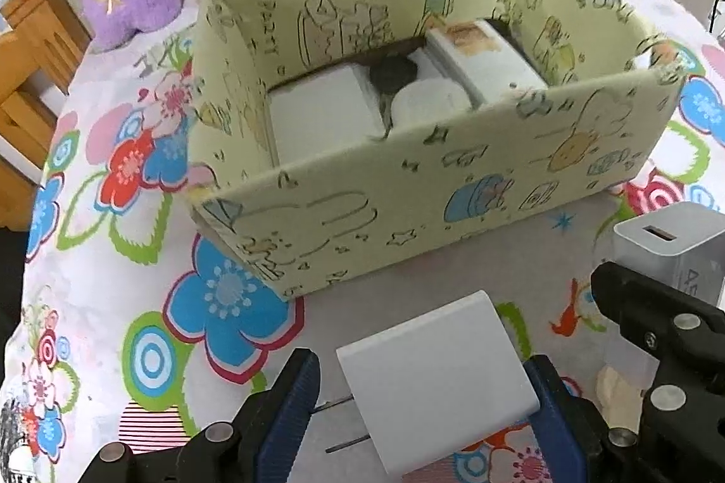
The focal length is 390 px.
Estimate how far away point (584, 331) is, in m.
0.18
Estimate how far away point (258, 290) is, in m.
0.19
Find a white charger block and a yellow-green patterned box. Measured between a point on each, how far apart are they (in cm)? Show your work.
White charger block: at (432, 383), depth ≈ 9.7 cm
Yellow-green patterned box: at (323, 221), depth ≈ 12.6 cm
Difference across the image ≈ 5.7 cm
Depth difference = 12.6 − 9.7 = 2.9 cm
Distance = √(difference across the image² + depth difference²) = √(5.7² + 2.9²) = 6.4 cm
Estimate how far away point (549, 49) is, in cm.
20.0
